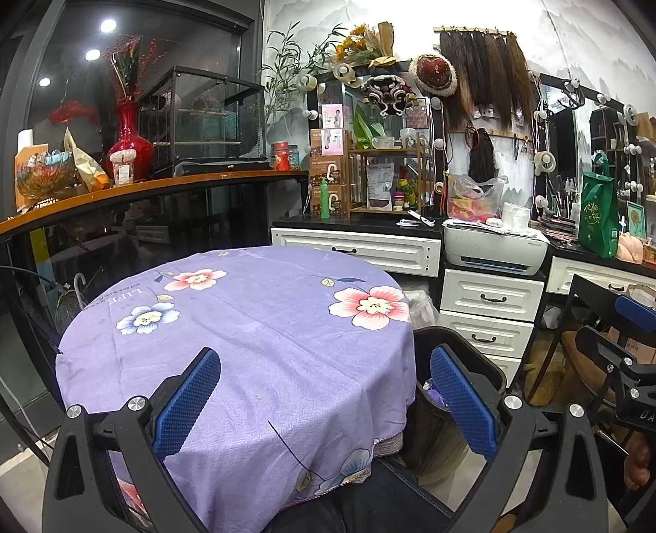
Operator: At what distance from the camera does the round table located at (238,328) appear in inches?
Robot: 15.6 inches.
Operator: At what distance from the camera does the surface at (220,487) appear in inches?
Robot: 7.0 inches.
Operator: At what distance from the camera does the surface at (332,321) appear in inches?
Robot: 16.6 inches.
